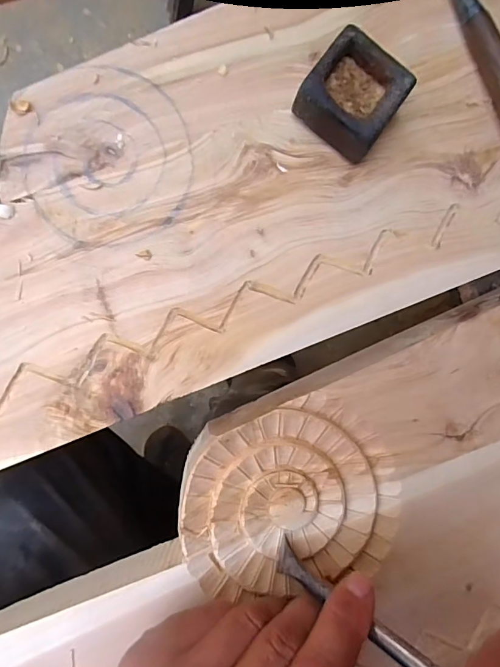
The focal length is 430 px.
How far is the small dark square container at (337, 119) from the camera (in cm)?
23.0
